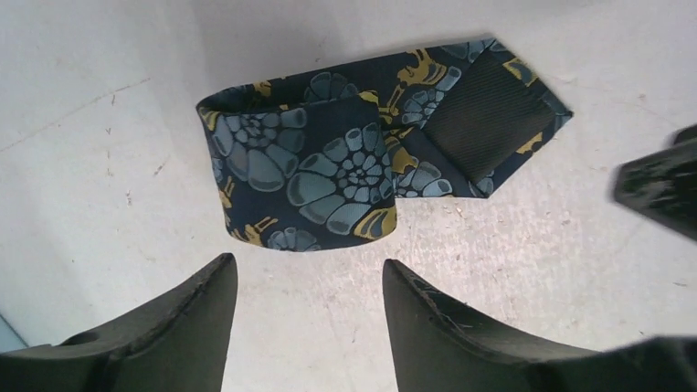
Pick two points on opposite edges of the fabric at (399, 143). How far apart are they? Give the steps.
True size ≈ 17.4 cm
Edges: (217, 182), (567, 109)
Apparent size = sqrt((567 - 217)^2 + (182 - 109)^2) = 358 px
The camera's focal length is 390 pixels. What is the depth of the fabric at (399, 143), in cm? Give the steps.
Distance from the camera = focal length * true size / apparent size = 390 * 17.4 / 358 = 19.0 cm
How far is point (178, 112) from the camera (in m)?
0.228
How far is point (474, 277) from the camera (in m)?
0.238
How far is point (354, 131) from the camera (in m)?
0.159
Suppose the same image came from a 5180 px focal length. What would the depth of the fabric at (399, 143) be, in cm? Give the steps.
Distance from the camera = focal length * true size / apparent size = 5180 * 17.4 / 358 = 251.8 cm
